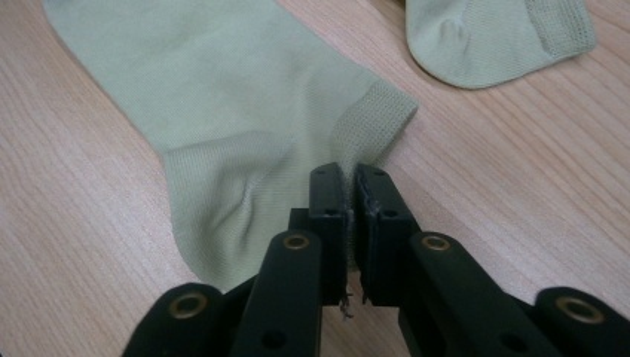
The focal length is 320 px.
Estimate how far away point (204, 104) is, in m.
0.124
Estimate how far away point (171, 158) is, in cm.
11.5
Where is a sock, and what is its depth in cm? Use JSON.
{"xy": [482, 40], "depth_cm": 13.4}
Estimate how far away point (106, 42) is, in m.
0.129
